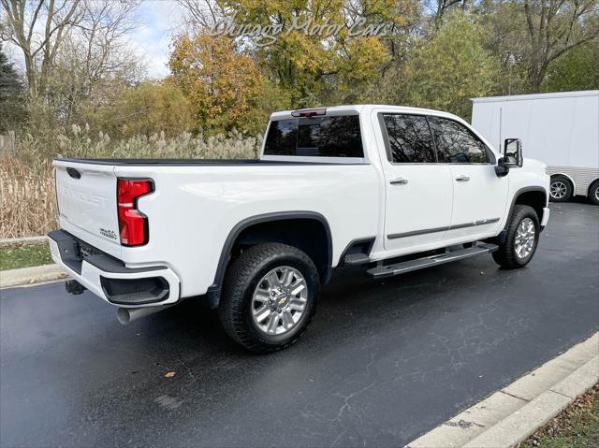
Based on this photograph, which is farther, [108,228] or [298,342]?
[298,342]

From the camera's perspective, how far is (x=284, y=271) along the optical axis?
143 inches

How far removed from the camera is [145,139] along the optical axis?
30.3ft

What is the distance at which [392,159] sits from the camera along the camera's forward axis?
432 cm

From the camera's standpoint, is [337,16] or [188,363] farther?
[337,16]

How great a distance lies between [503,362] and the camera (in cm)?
357

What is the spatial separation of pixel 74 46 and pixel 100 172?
14844 millimetres

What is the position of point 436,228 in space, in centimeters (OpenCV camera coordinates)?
(141, 5, 476)

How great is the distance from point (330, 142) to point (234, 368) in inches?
94.0

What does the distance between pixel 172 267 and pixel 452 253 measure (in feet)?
10.7

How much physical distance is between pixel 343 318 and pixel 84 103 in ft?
32.2

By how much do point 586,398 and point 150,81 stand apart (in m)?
19.0

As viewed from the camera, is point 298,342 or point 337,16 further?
point 337,16

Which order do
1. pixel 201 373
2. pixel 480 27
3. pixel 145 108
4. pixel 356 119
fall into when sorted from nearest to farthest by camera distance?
pixel 201 373 → pixel 356 119 → pixel 145 108 → pixel 480 27

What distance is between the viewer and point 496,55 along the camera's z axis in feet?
83.7

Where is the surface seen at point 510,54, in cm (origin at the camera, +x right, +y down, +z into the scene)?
(1232, -989, 2706)

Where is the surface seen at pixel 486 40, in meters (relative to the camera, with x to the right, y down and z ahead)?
(9.71, -9.54, 24.11)

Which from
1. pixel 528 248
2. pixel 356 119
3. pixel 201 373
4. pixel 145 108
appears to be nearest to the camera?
pixel 201 373

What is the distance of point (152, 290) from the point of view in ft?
9.81

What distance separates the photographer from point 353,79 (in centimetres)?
2327

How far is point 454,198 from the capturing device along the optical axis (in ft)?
16.0

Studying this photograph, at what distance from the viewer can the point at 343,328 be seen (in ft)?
13.8

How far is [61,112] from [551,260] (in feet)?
32.1
